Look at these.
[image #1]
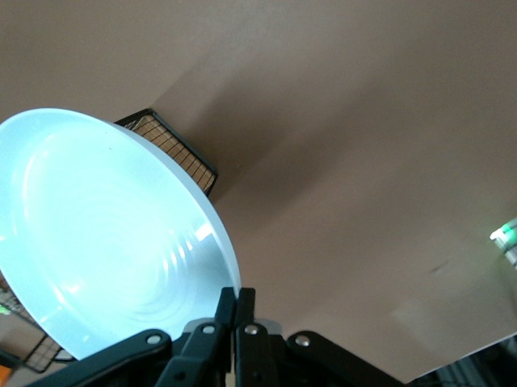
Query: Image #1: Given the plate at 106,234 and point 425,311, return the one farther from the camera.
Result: Point 425,311.
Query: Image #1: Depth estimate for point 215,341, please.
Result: 4.4 inches.
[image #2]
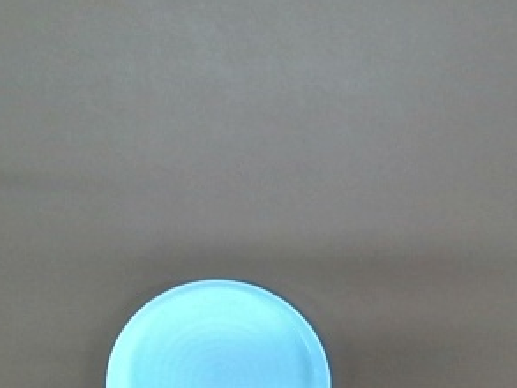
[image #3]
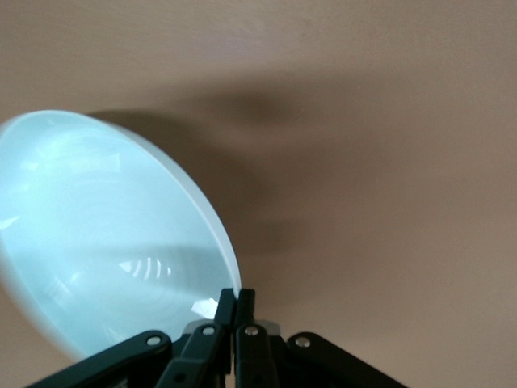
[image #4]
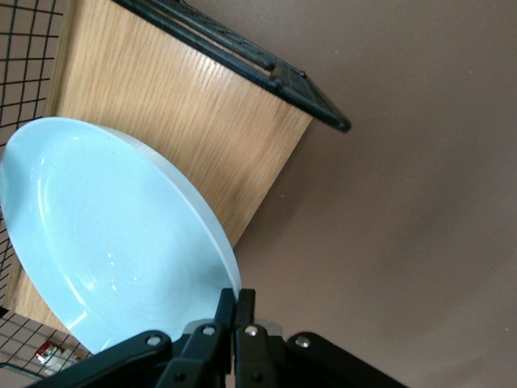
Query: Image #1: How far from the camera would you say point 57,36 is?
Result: 18.2 inches.
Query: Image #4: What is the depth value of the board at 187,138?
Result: 7.8 inches.
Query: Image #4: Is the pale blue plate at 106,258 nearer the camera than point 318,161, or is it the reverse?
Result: The pale blue plate at 106,258.
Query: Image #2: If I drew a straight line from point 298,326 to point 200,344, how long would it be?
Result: 3.3 inches.
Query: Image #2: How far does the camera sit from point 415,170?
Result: 21.8 inches.
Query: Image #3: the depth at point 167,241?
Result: 6.2 inches.
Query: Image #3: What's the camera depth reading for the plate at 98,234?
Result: 6.5 inches.
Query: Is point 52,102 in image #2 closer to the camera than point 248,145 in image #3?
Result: No.
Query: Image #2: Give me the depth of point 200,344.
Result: 22.3 inches.
